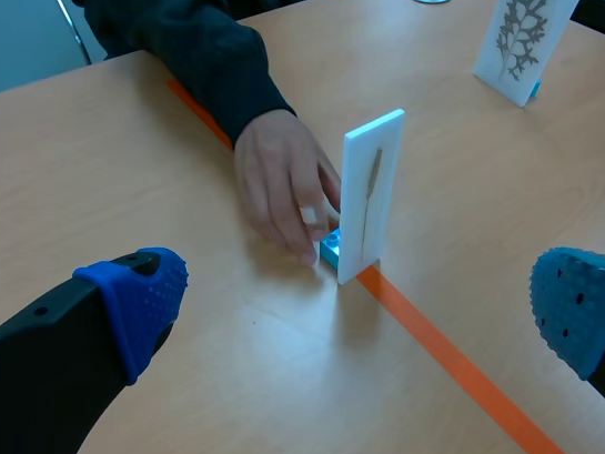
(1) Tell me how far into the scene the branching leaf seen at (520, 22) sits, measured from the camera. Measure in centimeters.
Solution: 49.0cm.
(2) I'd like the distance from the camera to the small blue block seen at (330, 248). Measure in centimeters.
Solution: 35.7cm.
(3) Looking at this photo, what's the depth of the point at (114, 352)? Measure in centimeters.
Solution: 9.1cm.
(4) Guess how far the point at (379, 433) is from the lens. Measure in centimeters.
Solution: 28.0cm.
